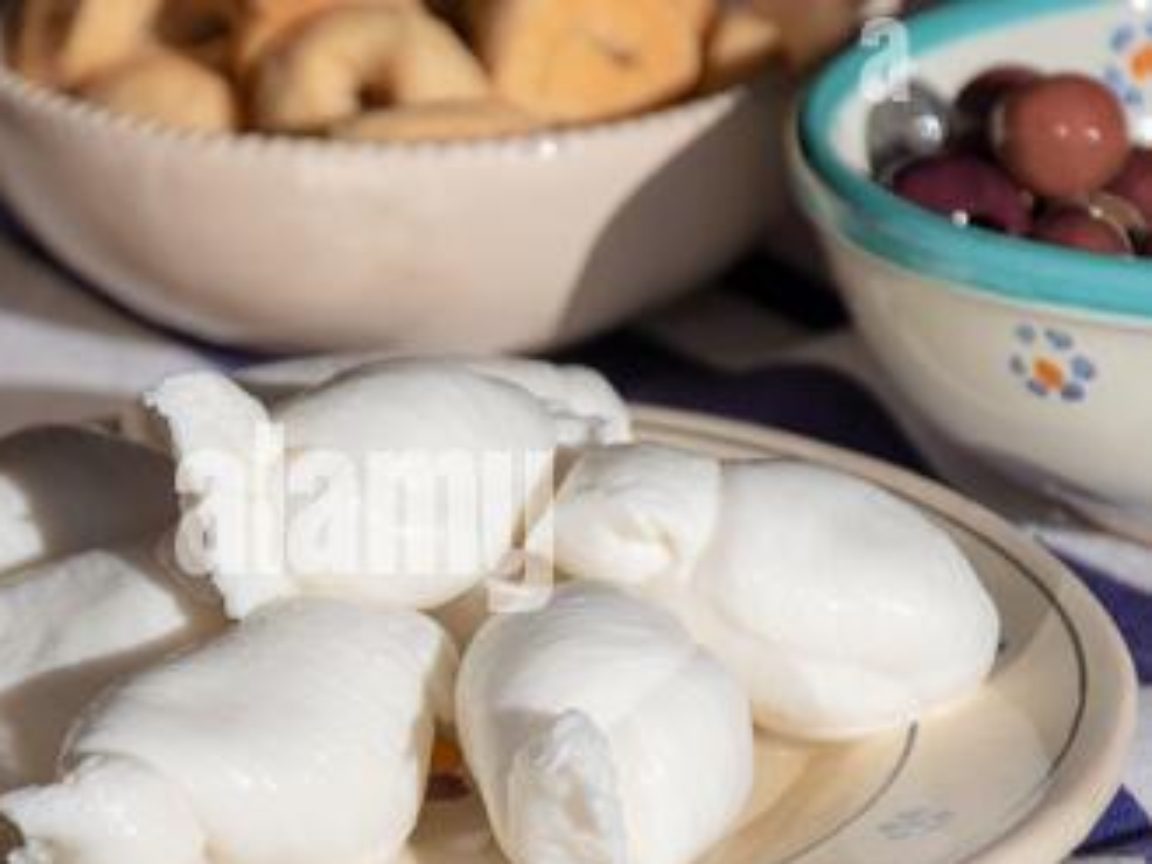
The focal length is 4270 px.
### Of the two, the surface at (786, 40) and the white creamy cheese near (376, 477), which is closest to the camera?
white creamy cheese near (376, 477)

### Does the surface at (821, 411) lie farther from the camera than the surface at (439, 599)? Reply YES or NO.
YES

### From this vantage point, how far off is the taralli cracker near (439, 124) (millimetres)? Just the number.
828

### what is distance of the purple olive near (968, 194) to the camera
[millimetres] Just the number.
785

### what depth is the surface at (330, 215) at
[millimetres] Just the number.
828

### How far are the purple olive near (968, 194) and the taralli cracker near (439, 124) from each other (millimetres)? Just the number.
107

